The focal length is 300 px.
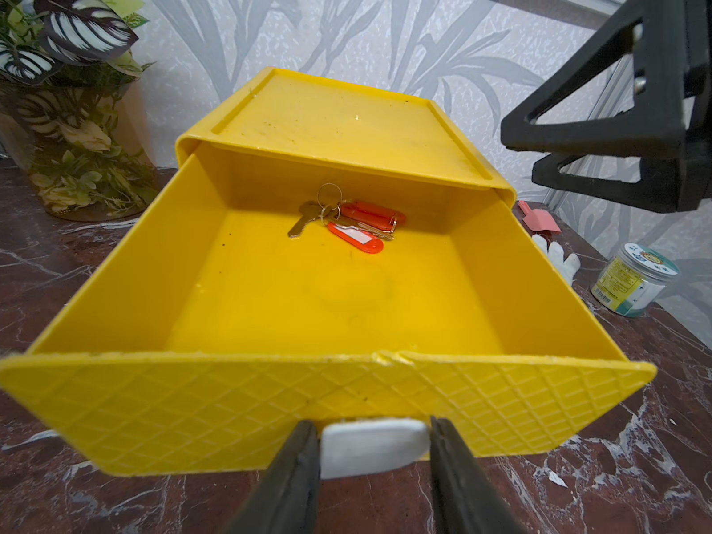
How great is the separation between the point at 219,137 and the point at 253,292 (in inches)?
3.13

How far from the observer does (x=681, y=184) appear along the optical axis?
142 mm

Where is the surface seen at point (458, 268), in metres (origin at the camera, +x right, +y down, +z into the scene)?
(0.075, 0.001, 0.214)

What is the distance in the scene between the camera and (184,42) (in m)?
0.515

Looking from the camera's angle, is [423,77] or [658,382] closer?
[658,382]

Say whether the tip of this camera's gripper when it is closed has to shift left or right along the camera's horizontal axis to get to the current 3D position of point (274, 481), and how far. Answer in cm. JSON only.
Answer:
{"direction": "left", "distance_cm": 2.5}

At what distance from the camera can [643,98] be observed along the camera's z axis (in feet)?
0.366

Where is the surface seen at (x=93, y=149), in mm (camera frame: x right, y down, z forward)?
(-329, -139, 397)

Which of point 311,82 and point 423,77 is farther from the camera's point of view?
point 423,77

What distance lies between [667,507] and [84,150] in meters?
0.739

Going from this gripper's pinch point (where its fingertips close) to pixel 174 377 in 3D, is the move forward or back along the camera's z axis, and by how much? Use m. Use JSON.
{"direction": "back", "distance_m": 0.017}

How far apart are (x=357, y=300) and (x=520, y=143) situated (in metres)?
0.124

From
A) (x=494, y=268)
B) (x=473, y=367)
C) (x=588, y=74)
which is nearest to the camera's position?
(x=473, y=367)

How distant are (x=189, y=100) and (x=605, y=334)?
68.0cm

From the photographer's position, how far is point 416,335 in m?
0.169

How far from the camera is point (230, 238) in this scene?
20.5 cm

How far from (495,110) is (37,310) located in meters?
0.810

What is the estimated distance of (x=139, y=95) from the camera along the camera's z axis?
441mm

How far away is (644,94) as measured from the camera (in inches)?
4.37

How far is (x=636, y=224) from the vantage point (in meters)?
0.611

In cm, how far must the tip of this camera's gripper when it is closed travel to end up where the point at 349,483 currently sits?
19.3

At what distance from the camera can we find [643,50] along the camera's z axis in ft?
0.368

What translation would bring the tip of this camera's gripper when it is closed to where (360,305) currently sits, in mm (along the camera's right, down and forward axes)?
(-3, -28, 85)

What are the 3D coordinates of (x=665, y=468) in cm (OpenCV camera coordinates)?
(32.3, 19.7, 29.2)

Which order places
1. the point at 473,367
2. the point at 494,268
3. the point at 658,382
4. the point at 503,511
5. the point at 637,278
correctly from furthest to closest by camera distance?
the point at 637,278, the point at 658,382, the point at 494,268, the point at 473,367, the point at 503,511

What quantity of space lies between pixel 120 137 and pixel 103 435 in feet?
1.504
